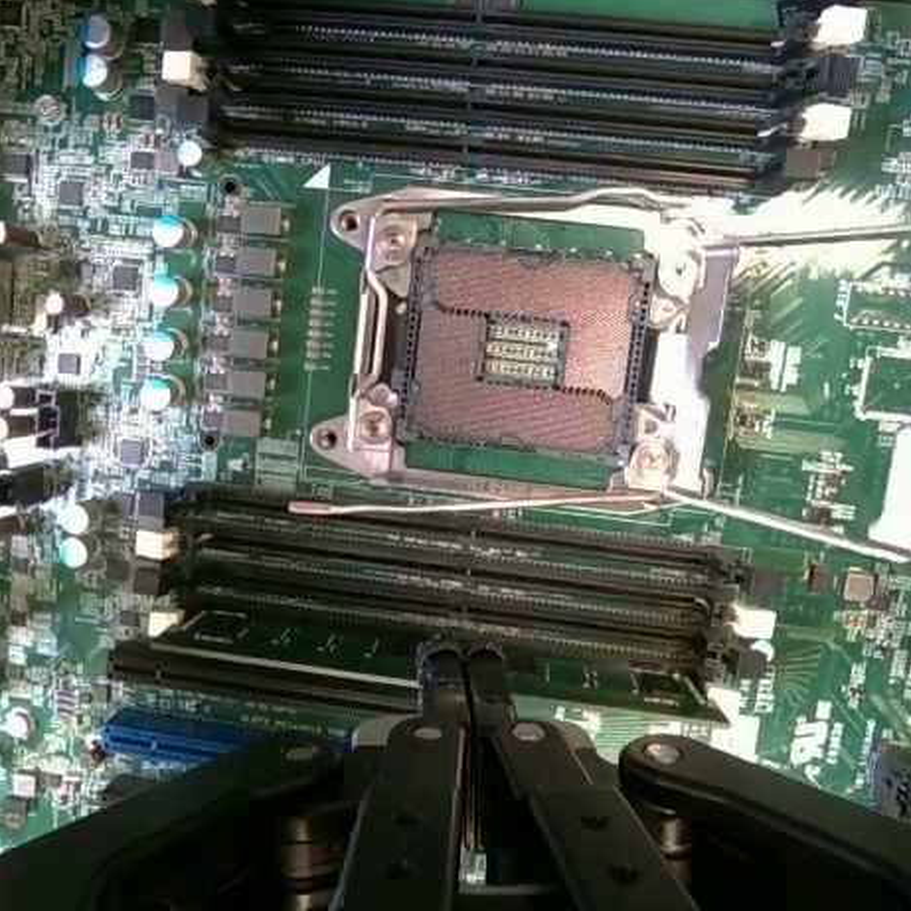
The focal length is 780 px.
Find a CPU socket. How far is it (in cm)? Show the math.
Location: (518, 348)
Endpoints: (398, 338), (642, 363)
Apparent span = sqrt((642 - 398)**2 + (363 - 338)**2) = 245 px
Actual span ~ 6.1 cm
Distance from the camera = focal length * actual span / apparent span = 780 * 6.1 / 245 = 19.4 cm
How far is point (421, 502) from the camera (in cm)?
20.3
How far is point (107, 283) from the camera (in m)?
0.21
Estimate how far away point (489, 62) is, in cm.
18.8
